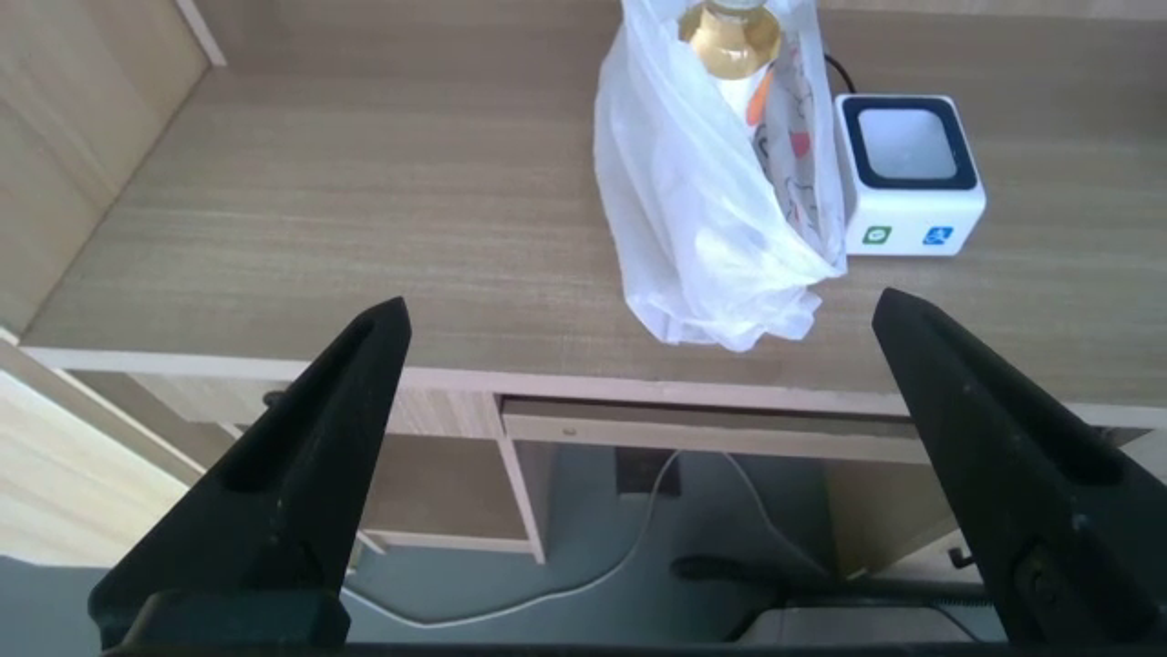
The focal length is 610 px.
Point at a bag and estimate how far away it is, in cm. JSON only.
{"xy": [726, 245], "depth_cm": 31.8}
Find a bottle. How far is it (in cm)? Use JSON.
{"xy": [732, 30], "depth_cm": 35.1}
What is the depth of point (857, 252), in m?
0.433
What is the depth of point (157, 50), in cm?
50.1
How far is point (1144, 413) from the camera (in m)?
0.380
